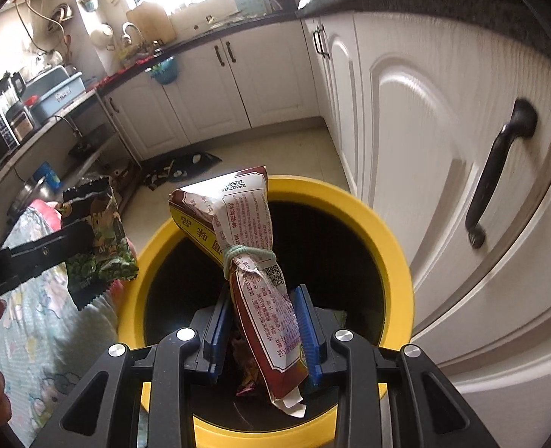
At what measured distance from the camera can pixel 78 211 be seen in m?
0.107

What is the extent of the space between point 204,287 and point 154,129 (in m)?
1.369

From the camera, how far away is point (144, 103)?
43.44 inches

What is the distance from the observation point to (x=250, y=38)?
877 mm

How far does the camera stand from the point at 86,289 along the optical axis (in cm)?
10.2

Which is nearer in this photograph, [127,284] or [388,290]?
[388,290]

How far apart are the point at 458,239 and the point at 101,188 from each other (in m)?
0.294

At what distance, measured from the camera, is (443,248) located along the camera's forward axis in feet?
0.646

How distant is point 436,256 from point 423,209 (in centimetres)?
6.1

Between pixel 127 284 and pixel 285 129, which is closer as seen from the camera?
pixel 127 284

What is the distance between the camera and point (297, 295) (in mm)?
105

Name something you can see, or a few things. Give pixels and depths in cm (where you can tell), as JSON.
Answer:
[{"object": "yellow-rimmed bin", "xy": [399, 258], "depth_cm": 16.3}, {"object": "tied snack bag", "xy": [251, 250], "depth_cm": 10.6}, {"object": "cabinet handle", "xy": [493, 174]}]

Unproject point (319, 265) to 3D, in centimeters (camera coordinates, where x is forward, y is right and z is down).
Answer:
(28.2, 5.5, 5.1)

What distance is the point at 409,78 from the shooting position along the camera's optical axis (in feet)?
0.626

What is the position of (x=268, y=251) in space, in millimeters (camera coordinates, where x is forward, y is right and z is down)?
(112, -3, 13)

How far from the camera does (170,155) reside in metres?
1.418

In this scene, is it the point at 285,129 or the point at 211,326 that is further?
the point at 285,129
